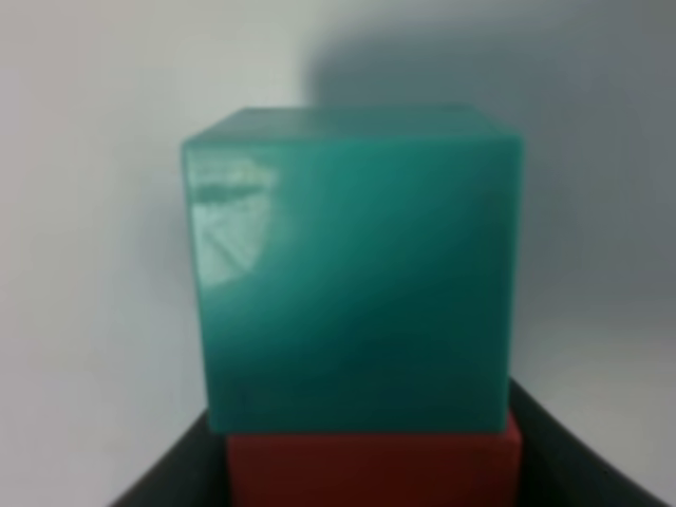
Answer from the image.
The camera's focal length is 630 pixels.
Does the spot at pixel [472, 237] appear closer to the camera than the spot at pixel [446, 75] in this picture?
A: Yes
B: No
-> A
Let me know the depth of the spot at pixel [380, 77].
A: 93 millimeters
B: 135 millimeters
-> B
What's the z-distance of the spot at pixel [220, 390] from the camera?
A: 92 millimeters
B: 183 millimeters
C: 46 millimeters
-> A
